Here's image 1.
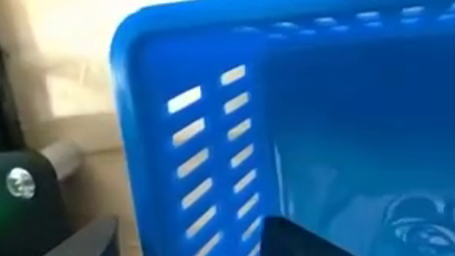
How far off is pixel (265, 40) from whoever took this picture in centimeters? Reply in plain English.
It's about 13.4 centimetres away.

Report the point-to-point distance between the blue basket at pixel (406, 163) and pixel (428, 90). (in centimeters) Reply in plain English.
approx 2.0 centimetres

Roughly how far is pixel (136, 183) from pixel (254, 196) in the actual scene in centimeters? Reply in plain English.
Looks like 5.2 centimetres.

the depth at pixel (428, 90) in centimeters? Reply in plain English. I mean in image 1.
13.3 centimetres, roughly.

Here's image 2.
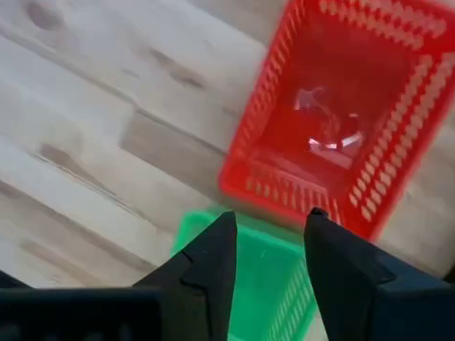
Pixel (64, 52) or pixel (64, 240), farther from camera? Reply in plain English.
Pixel (64, 240) is the more distant one.

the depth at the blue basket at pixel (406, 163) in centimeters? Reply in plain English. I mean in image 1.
I'd estimate 14.0 centimetres.

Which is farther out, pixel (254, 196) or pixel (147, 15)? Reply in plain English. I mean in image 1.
That's pixel (254, 196).

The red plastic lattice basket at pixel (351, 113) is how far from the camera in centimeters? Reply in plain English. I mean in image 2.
It's 23.4 centimetres away.

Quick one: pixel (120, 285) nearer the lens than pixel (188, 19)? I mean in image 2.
No

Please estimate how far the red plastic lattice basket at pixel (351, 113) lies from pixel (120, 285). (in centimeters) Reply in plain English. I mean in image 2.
The distance is about 26.5 centimetres.

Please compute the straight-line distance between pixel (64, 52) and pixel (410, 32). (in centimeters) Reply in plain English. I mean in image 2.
About 27.1 centimetres.

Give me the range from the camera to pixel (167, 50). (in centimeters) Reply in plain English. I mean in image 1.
Looks like 10.0 centimetres.

